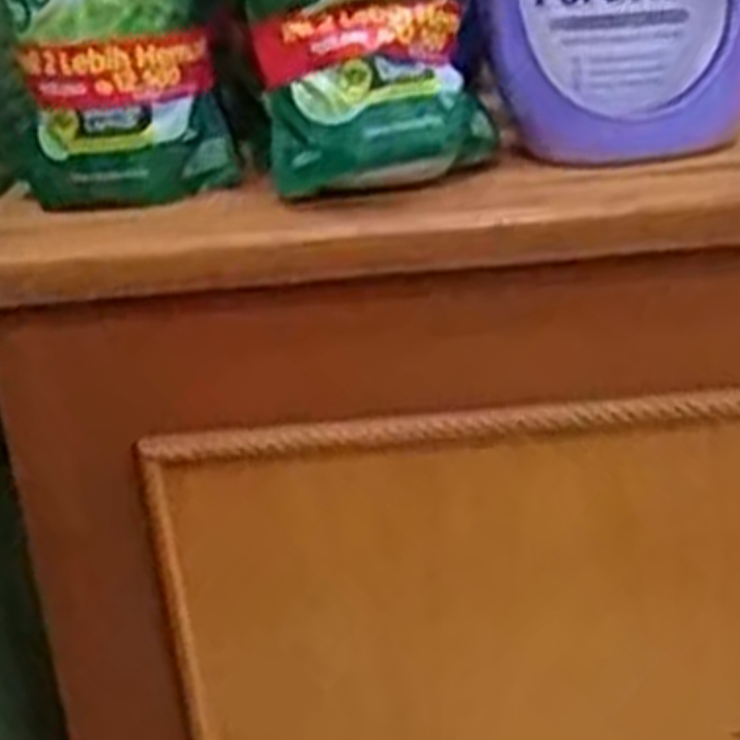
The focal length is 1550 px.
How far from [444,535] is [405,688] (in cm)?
9.2

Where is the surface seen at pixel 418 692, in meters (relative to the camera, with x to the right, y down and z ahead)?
(0.025, 0.167, 0.805)

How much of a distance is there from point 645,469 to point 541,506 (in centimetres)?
5.3

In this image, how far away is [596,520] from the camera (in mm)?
758

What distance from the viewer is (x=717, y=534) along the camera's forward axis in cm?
76.1

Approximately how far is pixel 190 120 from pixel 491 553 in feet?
0.84

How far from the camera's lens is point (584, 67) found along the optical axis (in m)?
0.71

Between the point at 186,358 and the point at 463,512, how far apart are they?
155mm

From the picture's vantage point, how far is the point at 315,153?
0.70 metres

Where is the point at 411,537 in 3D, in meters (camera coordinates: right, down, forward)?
(0.020, 0.083, 0.769)

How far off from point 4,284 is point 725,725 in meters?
0.43

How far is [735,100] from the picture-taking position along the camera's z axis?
2.344 ft

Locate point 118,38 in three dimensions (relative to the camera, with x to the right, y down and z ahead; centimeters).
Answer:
(-11.5, -15.2, 71.0)

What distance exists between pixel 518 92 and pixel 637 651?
0.945ft

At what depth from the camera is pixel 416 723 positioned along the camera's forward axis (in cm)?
81.2

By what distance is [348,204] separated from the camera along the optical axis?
71.1 centimetres

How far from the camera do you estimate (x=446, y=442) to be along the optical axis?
748 mm

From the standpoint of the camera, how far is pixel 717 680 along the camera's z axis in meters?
0.79
